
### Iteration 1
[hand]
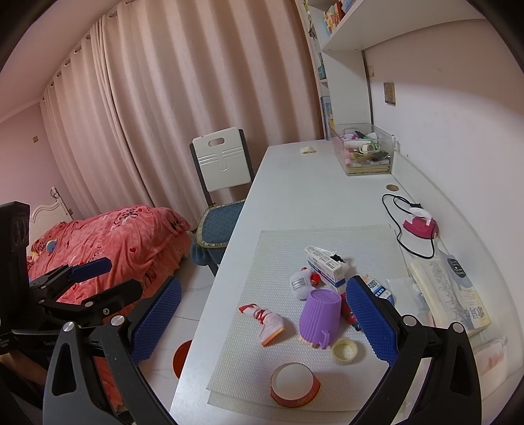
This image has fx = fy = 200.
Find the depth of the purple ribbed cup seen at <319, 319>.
approximately 265 mm

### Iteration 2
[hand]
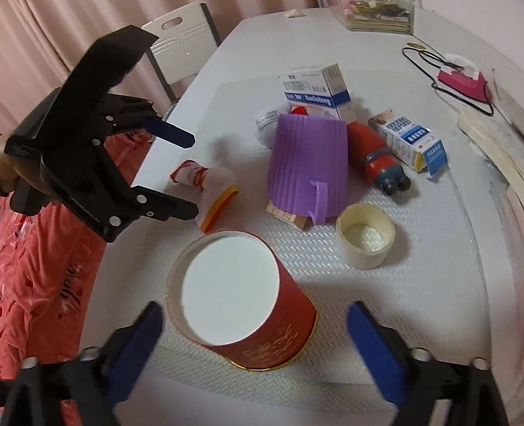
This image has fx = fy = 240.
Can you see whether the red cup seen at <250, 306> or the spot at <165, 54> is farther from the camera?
the spot at <165, 54>

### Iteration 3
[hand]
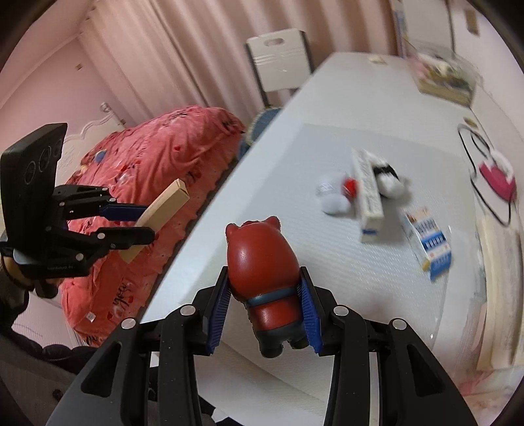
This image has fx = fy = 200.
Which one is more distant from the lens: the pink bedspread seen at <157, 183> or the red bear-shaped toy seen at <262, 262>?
the pink bedspread
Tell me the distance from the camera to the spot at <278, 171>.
approximately 336 mm
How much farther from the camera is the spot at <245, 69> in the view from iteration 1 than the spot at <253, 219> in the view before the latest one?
811 mm
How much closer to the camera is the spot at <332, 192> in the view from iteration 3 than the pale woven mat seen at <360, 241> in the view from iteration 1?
185 mm
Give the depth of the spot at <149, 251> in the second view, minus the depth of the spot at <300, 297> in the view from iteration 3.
116 mm
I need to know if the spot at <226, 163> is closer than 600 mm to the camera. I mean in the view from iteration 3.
no
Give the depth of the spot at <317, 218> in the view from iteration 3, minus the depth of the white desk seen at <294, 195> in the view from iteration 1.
-402 mm
